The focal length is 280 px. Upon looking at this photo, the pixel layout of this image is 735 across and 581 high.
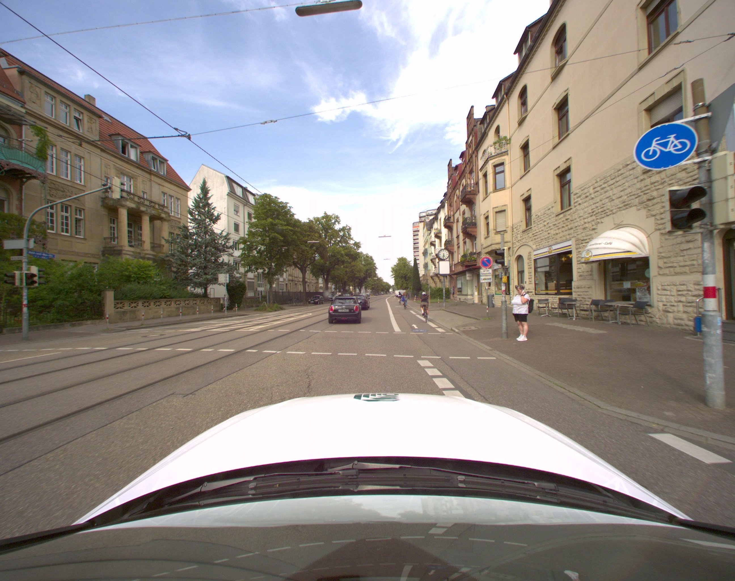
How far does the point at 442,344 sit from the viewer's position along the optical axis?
827cm

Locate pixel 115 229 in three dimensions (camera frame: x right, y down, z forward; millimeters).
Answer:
(-22059, -5068, 23576)

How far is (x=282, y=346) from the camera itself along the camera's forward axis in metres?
8.03

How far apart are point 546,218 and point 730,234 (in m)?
8.48

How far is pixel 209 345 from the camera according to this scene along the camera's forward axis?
855 cm

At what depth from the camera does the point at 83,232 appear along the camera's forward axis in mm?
21120

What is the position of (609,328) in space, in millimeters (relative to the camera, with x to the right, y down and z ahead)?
(7688, 1258, 8925)

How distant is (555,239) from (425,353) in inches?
458

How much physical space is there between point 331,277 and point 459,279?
3254cm

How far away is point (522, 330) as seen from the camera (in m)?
8.39

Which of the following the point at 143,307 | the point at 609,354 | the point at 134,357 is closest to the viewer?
the point at 609,354

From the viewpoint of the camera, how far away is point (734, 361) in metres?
5.04

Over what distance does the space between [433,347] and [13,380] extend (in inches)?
355

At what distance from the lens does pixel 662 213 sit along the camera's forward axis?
366 centimetres

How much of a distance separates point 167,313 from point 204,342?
1587cm

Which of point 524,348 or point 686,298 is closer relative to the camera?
point 524,348

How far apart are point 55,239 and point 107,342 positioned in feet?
55.4

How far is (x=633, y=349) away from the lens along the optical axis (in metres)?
6.27

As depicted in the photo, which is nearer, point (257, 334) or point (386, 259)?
point (257, 334)

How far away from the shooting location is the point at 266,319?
17298mm

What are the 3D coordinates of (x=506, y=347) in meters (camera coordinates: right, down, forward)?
(3.62, 1.57, 7.41)

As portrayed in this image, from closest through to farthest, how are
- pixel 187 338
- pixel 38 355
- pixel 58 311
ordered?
1. pixel 38 355
2. pixel 187 338
3. pixel 58 311
